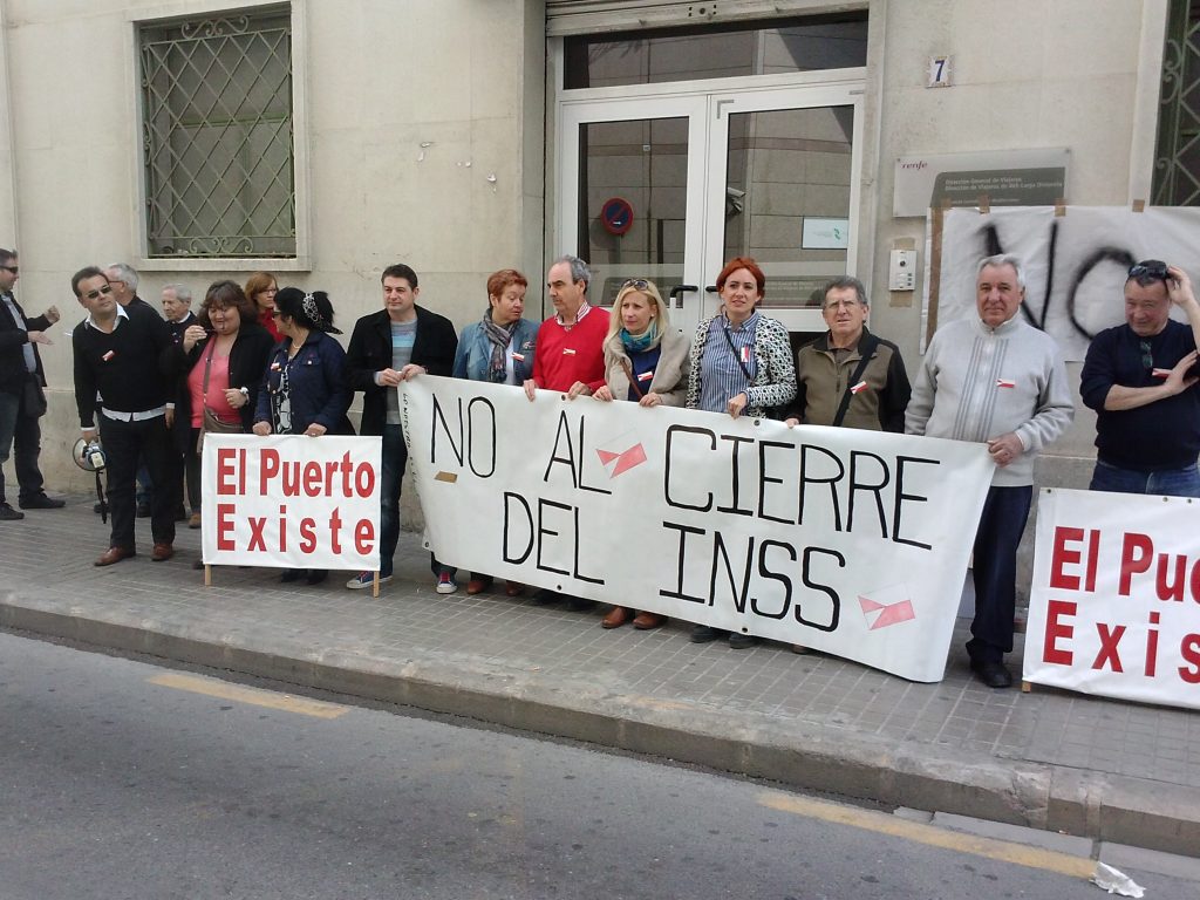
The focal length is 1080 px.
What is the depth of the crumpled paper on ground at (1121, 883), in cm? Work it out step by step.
Edges: (1093, 871), (1143, 896)
Physical size ≈ 18.7 cm
Size in pixels = √((1143 - 1093)² + (896 - 871)²) = 56 px
Distance from the camera = focal length · physical size / size in pixels = 1080 · 18.7 / 56 = 360.6 cm
